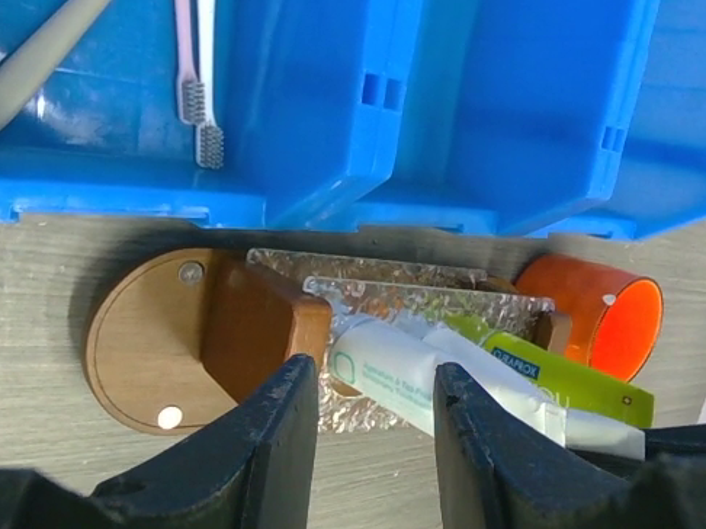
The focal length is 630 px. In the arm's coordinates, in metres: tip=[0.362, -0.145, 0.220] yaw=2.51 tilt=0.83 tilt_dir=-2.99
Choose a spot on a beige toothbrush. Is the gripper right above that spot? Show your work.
Beige toothbrush: at (18, 79)
Going straight down, the gripper lands at: (121, 225)
Error right in the image ≈ -0.036 m
Error up in the image ≈ 0.068 m
Image right, in the arm's axes = (cos(yaw), sin(yaw)) = (cos(2.51), sin(2.51)) = (-0.807, 0.590)
Image up, in the arm's axes = (-sin(yaw), cos(yaw)) = (-0.590, -0.807)
Move = error right × image right + error up × image up = -0.036 × (-0.807, 0.590) + 0.068 × (-0.590, -0.807) = (-0.011, -0.076) m
Goal = tip + move = (0.362, -0.145) + (-0.011, -0.076) = (0.351, -0.221) m
Distance to move = √((-0.011)² + (-0.076)²) = 0.077 m
Lined up (within 0.02 m)? 0.077 ≥ 0.02, so no
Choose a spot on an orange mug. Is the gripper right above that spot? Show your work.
Orange mug: at (607, 297)
Going straight down, the gripper lands at: (121, 225)
Error right in the image ≈ 0.289 m
Error up in the image ≈ -0.075 m
Image right, in the arm's axes = (cos(yaw), sin(yaw)) = (cos(2.51), sin(2.51)) = (-0.807, 0.590)
Image up, in the arm's axes = (-sin(yaw), cos(yaw)) = (-0.590, -0.807)
Move = error right × image right + error up × image up = 0.289 × (-0.807, 0.590) + (-0.075) × (-0.590, -0.807) = (-0.189, 0.231) m
Goal = tip + move = (0.362, -0.145) + (-0.189, 0.231) = (0.173, 0.086) m
Distance to move = √((-0.189)² + 0.231²) = 0.298 m
Lined up (within 0.02 m)? 0.298 ≥ 0.02, so no
